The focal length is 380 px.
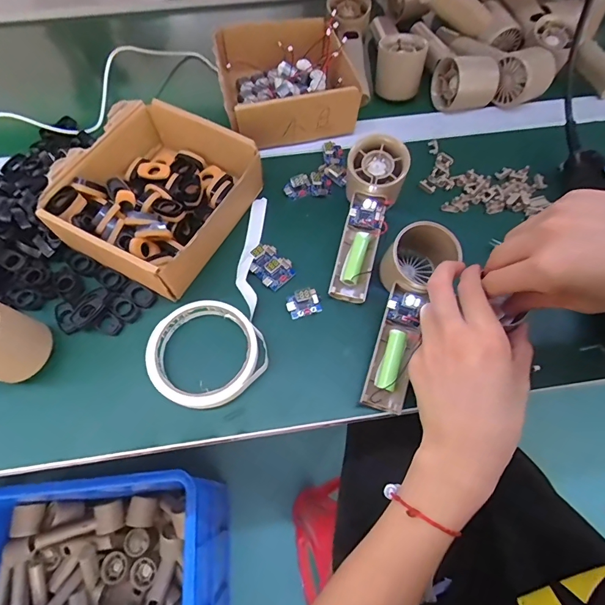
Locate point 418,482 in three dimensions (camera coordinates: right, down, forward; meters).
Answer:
(0.081, 0.125, 0.265)

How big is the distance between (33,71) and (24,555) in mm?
1171

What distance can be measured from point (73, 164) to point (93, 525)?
75.9 cm

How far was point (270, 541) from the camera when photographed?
87.0 centimetres

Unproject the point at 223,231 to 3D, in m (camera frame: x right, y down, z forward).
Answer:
(-0.075, -0.067, 0.361)

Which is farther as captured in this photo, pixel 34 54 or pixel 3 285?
pixel 34 54

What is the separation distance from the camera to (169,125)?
1.349ft

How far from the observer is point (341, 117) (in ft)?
1.40

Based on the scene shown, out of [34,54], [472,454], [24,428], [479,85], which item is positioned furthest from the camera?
[34,54]

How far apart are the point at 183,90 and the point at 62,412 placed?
48.9cm

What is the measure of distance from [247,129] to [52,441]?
13.60 inches

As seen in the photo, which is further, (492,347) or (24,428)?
(24,428)

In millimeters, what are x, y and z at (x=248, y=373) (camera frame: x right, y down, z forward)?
(-46, 60, 321)

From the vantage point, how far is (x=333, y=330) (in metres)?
0.35

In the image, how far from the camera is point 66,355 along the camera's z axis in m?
0.34

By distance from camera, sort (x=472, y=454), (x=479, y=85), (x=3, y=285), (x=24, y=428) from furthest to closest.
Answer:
1. (x=479, y=85)
2. (x=3, y=285)
3. (x=24, y=428)
4. (x=472, y=454)

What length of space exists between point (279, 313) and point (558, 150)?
42.4 cm

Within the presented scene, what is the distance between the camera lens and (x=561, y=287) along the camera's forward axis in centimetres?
23.4

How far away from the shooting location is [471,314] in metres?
0.27

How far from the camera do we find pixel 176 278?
1.092 feet

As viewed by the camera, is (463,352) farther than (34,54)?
No

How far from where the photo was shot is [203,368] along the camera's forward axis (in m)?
0.36

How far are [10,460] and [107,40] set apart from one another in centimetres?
109.8
